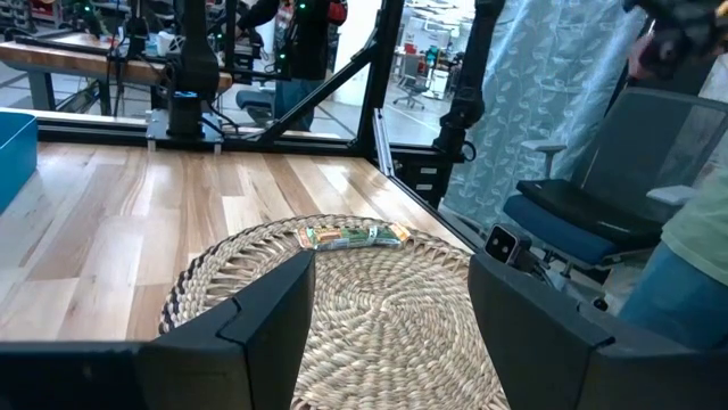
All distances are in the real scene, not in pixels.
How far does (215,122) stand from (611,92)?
245.3 cm

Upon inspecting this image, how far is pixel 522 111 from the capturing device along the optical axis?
277.2 cm

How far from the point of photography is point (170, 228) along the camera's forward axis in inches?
17.26

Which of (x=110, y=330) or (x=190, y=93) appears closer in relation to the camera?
(x=110, y=330)

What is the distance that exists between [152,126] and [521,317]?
2.505 feet

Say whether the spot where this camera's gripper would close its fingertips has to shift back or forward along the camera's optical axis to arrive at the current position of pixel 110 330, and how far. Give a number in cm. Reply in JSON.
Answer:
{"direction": "forward", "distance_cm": 17.8}

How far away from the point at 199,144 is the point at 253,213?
0.261m

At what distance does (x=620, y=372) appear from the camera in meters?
0.053

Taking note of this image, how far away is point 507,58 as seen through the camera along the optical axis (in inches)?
112.77

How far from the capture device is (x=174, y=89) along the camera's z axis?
2.077 ft

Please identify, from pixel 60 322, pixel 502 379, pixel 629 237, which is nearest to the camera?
pixel 502 379

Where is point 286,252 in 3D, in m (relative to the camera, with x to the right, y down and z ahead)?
(-0.091, 0.050, 0.416)

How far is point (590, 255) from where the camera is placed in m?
1.621

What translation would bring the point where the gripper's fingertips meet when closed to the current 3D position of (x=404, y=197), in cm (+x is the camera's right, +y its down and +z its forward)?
(5.9, -3.7, 57.4)

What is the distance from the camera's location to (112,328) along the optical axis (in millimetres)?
290

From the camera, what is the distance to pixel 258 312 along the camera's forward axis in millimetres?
68

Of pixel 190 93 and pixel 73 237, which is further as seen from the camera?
pixel 190 93

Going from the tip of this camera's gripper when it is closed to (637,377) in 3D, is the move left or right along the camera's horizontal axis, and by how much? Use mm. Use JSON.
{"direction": "right", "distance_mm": 27}

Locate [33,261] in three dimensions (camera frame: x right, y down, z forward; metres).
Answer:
(-0.312, 0.050, 0.341)

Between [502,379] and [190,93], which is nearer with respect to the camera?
[502,379]

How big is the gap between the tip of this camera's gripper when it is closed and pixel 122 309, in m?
0.304

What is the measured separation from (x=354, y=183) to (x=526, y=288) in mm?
621

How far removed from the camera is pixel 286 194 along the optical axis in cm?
59.6

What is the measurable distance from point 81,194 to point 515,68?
297.1cm

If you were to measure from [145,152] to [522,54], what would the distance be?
2840mm

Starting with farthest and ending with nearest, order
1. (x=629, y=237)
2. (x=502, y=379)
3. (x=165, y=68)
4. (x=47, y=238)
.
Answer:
1. (x=629, y=237)
2. (x=165, y=68)
3. (x=47, y=238)
4. (x=502, y=379)

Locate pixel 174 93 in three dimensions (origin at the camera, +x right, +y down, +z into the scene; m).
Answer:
(-0.335, -0.197, 0.637)
